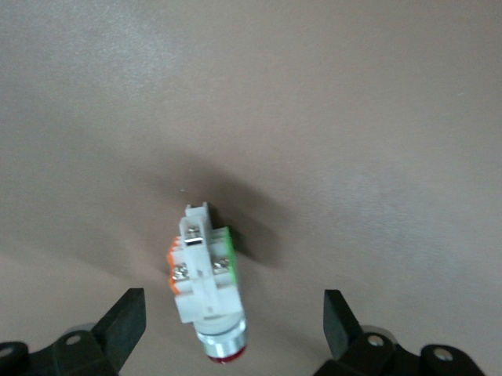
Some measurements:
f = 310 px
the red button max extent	8.4 cm
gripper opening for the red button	3.1 cm
